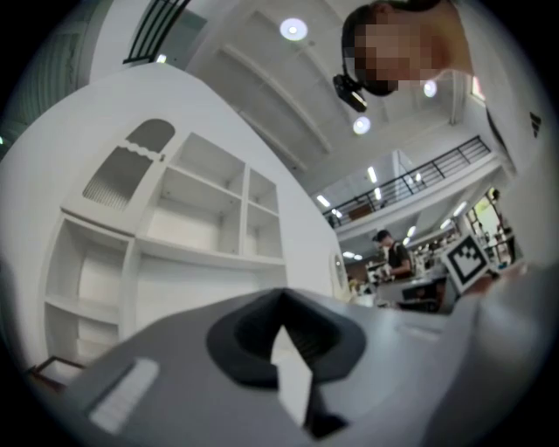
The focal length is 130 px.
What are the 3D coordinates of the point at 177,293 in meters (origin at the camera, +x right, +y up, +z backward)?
(-0.462, -0.319, -0.464)

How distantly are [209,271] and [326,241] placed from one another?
1.754 m

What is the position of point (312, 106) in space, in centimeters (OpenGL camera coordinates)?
(114.7, 416.5, -370.3)

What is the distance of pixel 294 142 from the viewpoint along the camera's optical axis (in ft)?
16.084

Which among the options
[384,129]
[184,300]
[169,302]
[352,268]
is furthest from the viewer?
[352,268]

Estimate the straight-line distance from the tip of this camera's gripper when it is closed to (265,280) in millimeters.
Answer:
751

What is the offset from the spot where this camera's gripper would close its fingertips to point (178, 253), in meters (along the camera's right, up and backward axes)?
(-0.386, -0.059, -0.304)

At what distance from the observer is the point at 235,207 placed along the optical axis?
69.2cm

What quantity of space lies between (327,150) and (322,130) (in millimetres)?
961

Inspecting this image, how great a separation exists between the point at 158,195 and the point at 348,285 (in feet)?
8.385

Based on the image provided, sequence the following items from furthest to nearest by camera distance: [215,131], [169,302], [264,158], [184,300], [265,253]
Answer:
[264,158]
[215,131]
[265,253]
[184,300]
[169,302]

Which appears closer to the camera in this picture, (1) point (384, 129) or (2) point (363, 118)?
(2) point (363, 118)

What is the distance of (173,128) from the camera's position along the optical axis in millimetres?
457

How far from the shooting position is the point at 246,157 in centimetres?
123.8

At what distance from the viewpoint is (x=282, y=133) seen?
451.3 centimetres

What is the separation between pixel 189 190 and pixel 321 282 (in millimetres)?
1506

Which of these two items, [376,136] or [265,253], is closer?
[265,253]

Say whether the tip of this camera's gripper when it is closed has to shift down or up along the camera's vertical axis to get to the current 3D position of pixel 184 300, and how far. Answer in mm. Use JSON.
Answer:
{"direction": "down", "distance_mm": 301}

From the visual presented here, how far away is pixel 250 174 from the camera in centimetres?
87.0

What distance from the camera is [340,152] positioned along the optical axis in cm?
512.3

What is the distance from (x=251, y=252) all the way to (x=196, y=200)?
467mm

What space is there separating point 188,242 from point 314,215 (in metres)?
1.758

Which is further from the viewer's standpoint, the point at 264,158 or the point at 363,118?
the point at 363,118

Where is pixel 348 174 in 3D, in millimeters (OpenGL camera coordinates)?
(2879, 2097, -5015)

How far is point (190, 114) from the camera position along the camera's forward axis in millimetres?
839

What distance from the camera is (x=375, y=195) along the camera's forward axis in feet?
14.049

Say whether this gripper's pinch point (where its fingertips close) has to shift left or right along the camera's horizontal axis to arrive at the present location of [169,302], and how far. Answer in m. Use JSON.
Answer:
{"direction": "left", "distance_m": 0.488}
